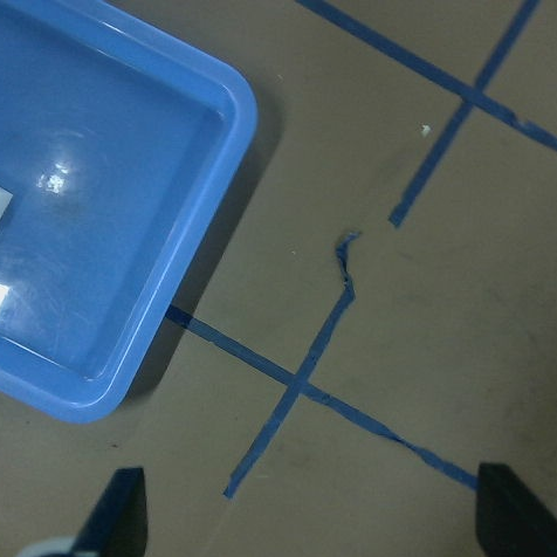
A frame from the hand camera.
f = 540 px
Operator: What's the left-right, up-down, front-back correction to get the jaws on the blue tray at column 114, row 129?
Robot: 12.2 centimetres left, 14.5 centimetres up, 23.8 centimetres forward
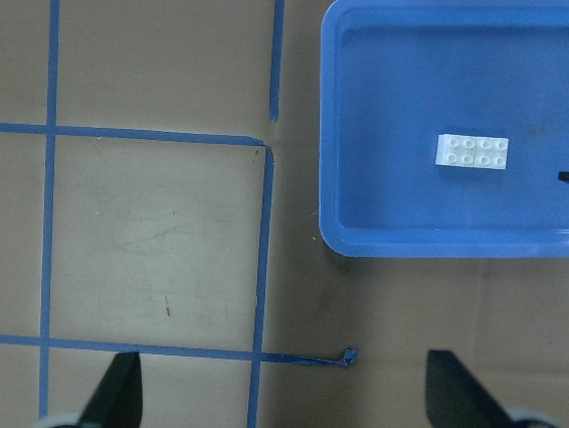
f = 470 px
Operator: What's the left-right, up-down, front-back correction to get the jaws on the blue tray at column 420, row 65?
Robot: 16.8 centimetres right, 15.1 centimetres up, 34.9 centimetres forward
